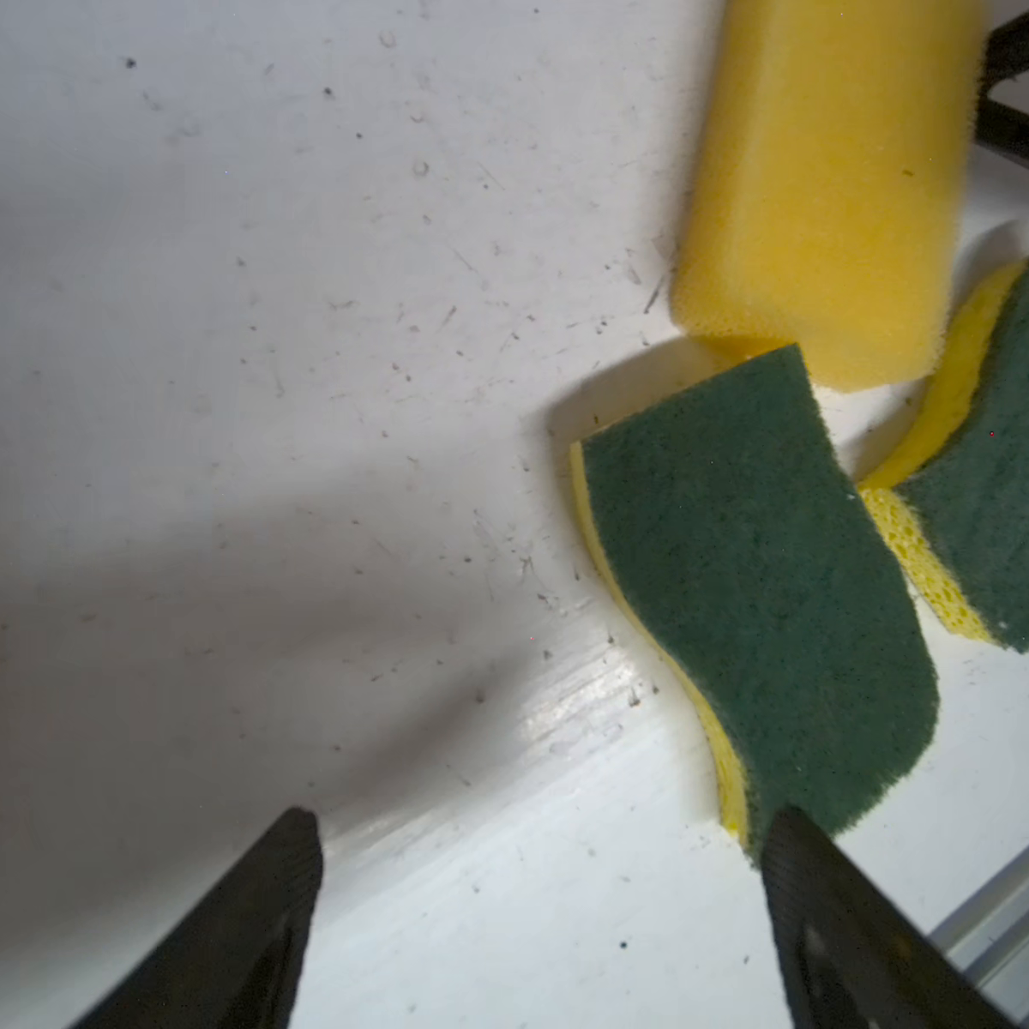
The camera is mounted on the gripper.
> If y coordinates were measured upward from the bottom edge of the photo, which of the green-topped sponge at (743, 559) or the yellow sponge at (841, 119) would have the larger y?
the yellow sponge
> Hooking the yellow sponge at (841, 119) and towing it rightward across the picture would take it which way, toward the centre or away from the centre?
away from the centre
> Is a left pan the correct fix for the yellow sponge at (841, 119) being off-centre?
no
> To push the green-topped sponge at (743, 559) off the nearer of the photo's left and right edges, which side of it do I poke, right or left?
left
